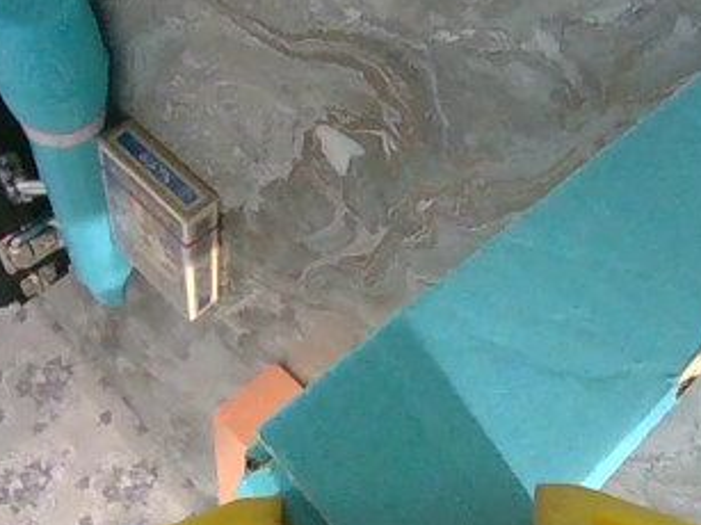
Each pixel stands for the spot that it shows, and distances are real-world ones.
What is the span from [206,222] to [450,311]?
0.29m

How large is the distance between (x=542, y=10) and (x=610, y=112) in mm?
29

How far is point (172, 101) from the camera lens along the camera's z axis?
360mm

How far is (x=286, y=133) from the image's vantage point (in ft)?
1.02

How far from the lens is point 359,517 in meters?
0.10

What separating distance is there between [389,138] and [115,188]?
18.5cm

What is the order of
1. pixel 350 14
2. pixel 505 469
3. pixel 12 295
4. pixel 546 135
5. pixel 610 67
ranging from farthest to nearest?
pixel 12 295 → pixel 350 14 → pixel 546 135 → pixel 610 67 → pixel 505 469

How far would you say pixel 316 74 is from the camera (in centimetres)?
27.7

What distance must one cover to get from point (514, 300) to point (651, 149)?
0.03 m

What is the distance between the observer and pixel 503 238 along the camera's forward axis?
0.12 metres

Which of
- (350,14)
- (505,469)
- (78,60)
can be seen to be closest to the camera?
(505,469)

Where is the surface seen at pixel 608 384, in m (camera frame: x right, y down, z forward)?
(0.031, 0.015, 0.108)

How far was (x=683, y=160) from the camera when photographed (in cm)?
12.5

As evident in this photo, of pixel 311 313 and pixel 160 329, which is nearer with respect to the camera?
pixel 311 313

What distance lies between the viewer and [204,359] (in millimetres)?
536

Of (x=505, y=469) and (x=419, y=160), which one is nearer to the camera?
(x=505, y=469)

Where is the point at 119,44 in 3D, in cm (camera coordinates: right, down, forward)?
(-9.4, -8.9, 36.4)

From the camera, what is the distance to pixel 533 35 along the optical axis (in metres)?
0.20

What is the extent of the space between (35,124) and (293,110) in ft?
0.42

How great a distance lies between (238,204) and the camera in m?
0.37

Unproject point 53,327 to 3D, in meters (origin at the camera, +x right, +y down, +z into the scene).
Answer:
(-0.259, 0.056, 0.802)

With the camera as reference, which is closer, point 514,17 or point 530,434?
point 530,434

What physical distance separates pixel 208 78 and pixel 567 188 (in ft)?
0.76
